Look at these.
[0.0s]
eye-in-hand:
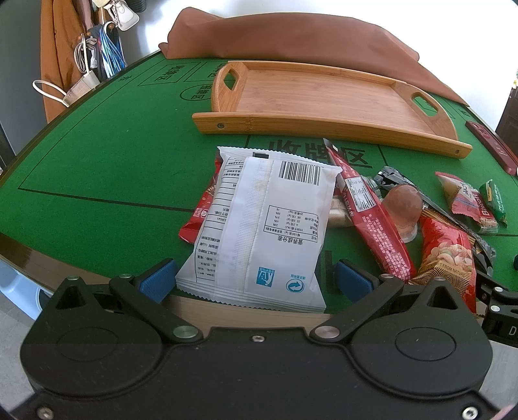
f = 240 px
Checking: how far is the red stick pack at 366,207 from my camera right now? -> 17.5 centimetres.
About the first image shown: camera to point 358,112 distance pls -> 30.8 centimetres.
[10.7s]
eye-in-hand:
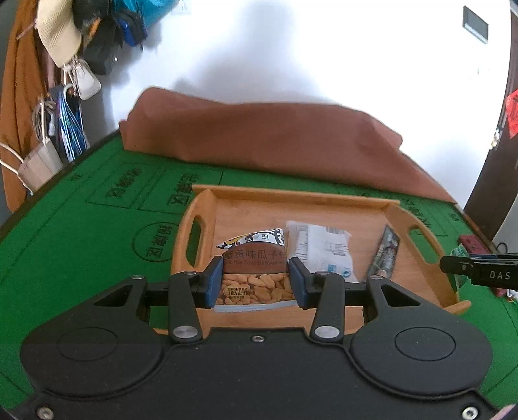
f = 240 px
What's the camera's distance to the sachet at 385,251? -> 29.9 centimetres.
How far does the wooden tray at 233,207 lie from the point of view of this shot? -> 37.0 centimetres.
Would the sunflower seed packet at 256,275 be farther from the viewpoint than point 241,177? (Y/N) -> N.
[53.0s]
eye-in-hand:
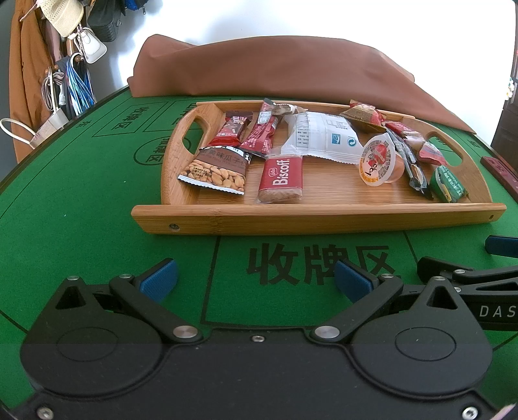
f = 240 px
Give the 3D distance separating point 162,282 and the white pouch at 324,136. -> 20.6 centimetres.
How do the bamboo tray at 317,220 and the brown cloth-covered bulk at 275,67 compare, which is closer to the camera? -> The bamboo tray.
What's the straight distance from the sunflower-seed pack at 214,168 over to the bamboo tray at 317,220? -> 9.8 centimetres.
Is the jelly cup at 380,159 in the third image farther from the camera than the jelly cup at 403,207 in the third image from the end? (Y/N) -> Y.
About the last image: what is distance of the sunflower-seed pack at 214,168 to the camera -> 20.7 centimetres.
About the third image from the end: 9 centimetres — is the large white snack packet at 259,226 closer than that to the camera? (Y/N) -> N.
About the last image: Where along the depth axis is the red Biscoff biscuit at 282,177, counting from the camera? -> 20.1 centimetres.
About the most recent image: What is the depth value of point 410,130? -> 30.9 centimetres.
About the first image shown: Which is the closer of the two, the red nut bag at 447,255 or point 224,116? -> The red nut bag at 447,255.
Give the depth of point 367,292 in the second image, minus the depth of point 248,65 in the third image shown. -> -36.7 centimetres.
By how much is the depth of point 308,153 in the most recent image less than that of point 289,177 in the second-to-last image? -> 26.4 centimetres.
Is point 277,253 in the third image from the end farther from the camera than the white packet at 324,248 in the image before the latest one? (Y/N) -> N.
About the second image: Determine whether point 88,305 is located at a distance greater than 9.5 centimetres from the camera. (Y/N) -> N.
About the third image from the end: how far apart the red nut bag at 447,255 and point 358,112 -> 25.1 centimetres.
